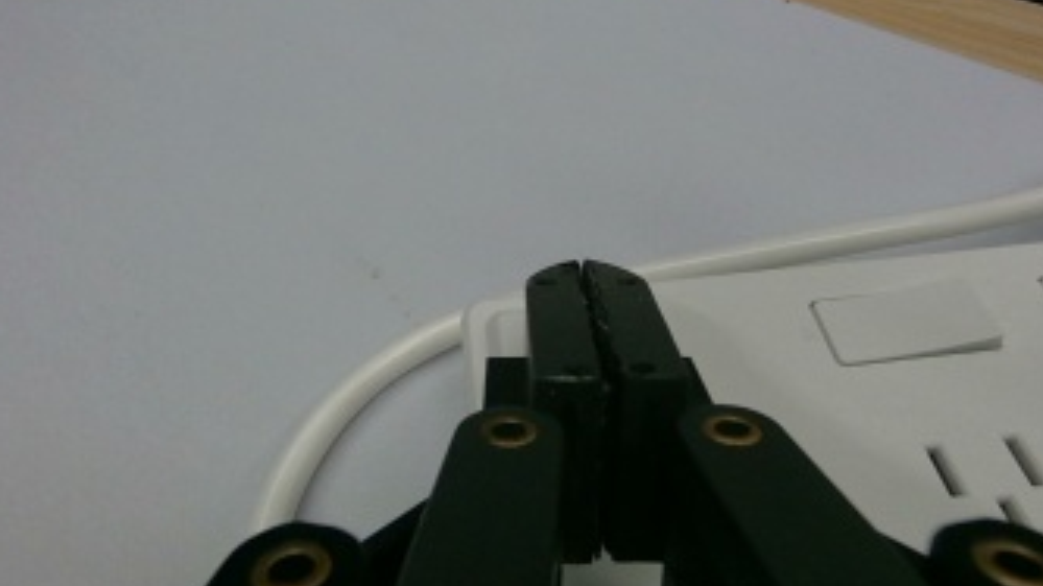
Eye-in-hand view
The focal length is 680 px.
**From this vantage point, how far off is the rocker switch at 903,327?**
Looks like 116 millimeters.

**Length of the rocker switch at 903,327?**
Roughly 29 millimeters at its longest.

